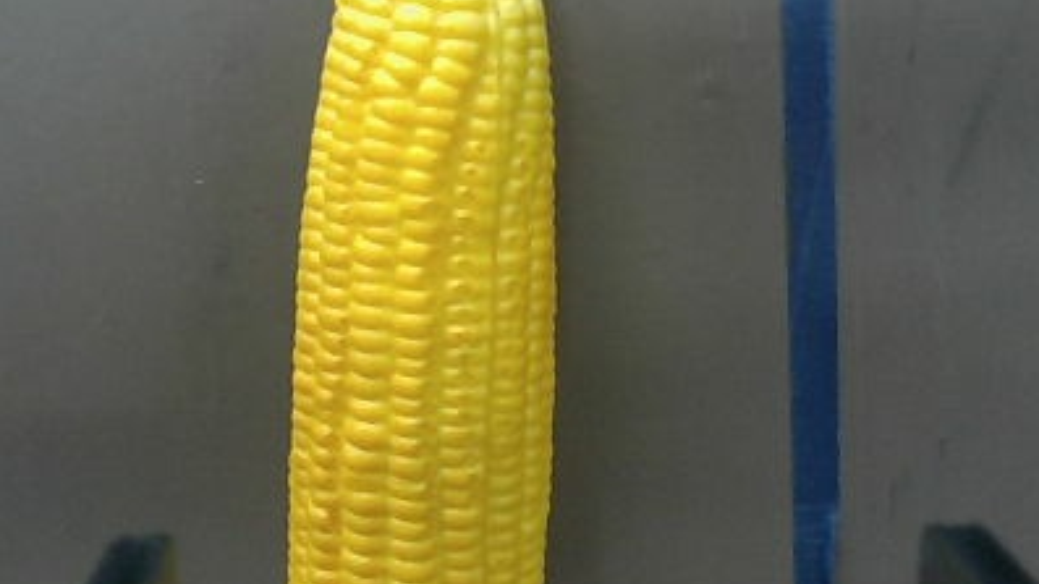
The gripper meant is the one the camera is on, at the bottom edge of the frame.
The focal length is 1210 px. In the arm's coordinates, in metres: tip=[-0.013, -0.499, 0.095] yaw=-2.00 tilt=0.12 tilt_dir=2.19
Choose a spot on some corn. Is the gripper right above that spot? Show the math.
Corn: at (422, 357)
Spot straight below the gripper: (532, 380)
Error right in the image ≈ -0.019 m
Error up in the image ≈ 0.008 m
Image right, in the arm's axes = (cos(yaw), sin(yaw)) = (cos(-2.00), sin(-2.00)) = (-0.416, -0.909)
Image up, in the arm's axes = (-sin(yaw), cos(yaw)) = (0.909, -0.416)
Move = error right * image right + error up * image up = -0.019 * (-0.416, -0.909) + 0.008 * (0.909, -0.416) = (0.015, 0.014) m
Goal = tip + move = (-0.013, -0.499) + (0.015, 0.014) = (0.002, -0.485) m
Distance to move = sqrt(0.015^2 + 0.014^2) = 0.021 m
Lined up (within 0.02 m)? 0.021 >= 0.02, so no
